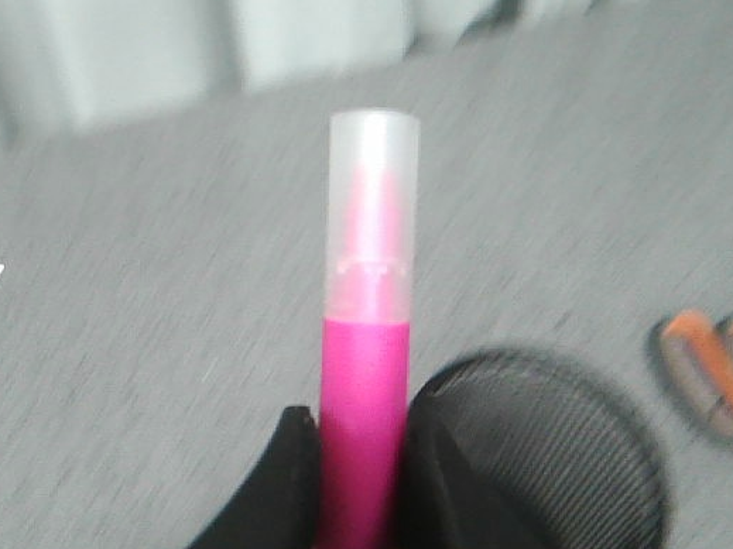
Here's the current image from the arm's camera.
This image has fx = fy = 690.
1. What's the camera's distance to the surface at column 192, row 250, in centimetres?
About 38.9 cm.
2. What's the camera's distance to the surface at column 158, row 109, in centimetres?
About 45.7 cm.
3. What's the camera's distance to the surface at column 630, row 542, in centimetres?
About 21.8 cm.
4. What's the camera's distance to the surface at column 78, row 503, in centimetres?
About 29.8 cm.
